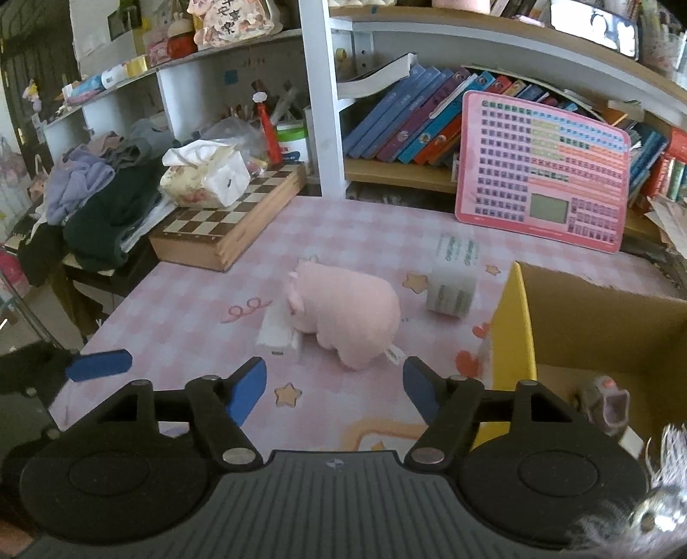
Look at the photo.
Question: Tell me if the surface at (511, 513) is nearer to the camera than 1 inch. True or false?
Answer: False

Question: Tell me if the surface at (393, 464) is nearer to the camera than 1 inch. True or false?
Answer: False

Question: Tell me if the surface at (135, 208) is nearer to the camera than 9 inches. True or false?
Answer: False

